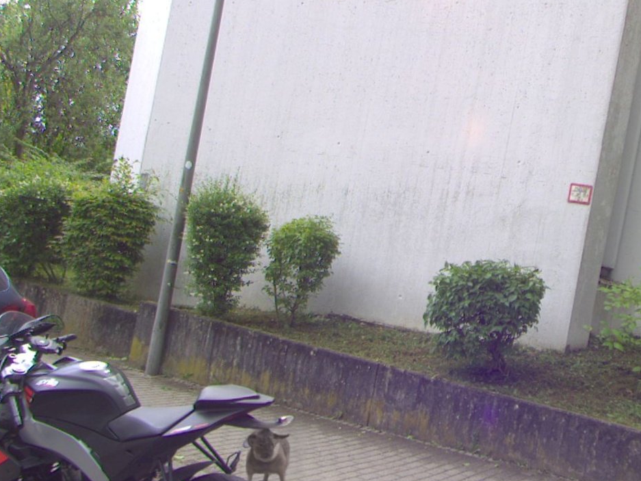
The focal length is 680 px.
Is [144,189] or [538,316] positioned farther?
[144,189]

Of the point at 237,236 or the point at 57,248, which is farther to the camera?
the point at 57,248

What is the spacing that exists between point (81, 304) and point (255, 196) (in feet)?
8.87

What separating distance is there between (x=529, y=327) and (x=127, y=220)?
19.1ft

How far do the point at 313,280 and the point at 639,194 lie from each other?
14.0 feet

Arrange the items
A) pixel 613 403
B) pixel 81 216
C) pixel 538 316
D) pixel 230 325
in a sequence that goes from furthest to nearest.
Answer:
1. pixel 81 216
2. pixel 230 325
3. pixel 538 316
4. pixel 613 403

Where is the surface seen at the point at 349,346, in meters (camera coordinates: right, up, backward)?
(0.32, -1.13, -7.50)

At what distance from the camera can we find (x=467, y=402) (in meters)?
6.03

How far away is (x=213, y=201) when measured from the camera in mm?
8239

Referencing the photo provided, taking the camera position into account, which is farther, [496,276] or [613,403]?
[496,276]

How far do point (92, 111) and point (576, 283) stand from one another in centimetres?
1393

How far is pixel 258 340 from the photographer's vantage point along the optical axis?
759 centimetres

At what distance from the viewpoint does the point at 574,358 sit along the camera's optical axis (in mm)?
6896

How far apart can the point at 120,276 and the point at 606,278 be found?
21.3 ft

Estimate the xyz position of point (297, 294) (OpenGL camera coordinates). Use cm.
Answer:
(-26, -64, -842)

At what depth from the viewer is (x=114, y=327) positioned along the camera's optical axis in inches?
371

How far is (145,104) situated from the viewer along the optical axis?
466 inches

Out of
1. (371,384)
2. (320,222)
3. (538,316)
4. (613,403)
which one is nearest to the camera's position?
(613,403)

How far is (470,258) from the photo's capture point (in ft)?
25.8

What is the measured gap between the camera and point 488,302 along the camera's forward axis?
6.05m

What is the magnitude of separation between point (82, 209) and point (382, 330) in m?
4.52

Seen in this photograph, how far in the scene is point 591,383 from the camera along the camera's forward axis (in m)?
6.25

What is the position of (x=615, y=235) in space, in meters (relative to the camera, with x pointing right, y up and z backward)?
(3.59, 0.08, -7.81)
